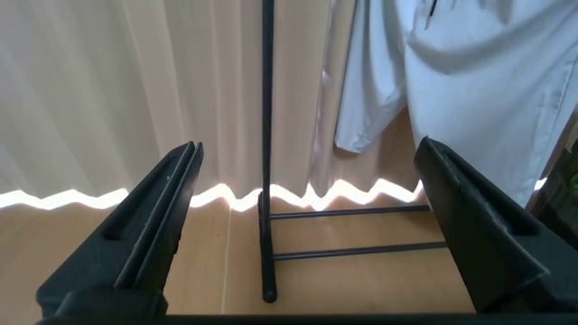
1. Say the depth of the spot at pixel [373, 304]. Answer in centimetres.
79.5 centimetres
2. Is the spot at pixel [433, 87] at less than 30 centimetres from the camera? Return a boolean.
False
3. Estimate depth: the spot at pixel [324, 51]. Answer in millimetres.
771 millimetres
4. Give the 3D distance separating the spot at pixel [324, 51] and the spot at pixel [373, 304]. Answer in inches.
27.2 inches
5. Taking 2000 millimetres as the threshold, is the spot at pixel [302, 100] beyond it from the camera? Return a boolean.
False
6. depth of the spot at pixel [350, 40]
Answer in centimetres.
75.9 centimetres
